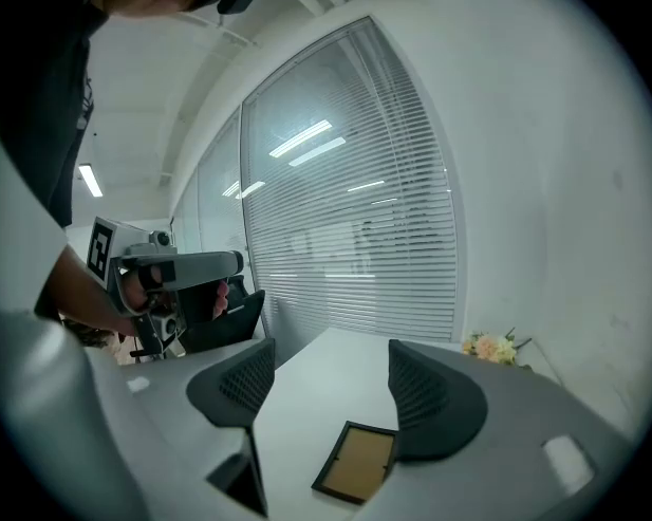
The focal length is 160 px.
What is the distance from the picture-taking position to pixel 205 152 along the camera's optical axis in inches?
57.38

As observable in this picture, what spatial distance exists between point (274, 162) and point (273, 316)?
3.173ft

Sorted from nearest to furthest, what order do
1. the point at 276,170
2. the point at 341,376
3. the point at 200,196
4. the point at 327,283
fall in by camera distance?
the point at 341,376, the point at 327,283, the point at 276,170, the point at 200,196

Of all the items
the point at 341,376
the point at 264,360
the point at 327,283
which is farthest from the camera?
the point at 327,283

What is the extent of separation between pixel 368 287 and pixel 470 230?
1.376ft

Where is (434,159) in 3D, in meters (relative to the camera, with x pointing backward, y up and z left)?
(-0.423, 0.345, -0.368)

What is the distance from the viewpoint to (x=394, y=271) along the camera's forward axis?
556 millimetres

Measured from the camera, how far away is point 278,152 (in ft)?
2.60

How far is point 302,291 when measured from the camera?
0.82m

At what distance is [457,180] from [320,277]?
66.3cm

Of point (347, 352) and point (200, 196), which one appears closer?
point (347, 352)

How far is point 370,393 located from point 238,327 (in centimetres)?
75.0

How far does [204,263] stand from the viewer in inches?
4.90

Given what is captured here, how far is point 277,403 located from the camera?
320 millimetres

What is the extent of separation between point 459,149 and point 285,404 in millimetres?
907

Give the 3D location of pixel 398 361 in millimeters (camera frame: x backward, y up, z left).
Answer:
(-73, -55, -39)

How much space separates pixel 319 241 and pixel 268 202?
0.43 m

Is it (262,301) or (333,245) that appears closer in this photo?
(333,245)

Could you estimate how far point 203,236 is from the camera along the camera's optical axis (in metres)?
1.60

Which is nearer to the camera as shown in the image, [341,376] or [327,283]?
[341,376]

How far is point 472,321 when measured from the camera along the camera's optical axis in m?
0.40

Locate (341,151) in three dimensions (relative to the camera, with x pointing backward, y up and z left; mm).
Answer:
(-598, 462, -66)

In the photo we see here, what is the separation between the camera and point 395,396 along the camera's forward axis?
70 millimetres
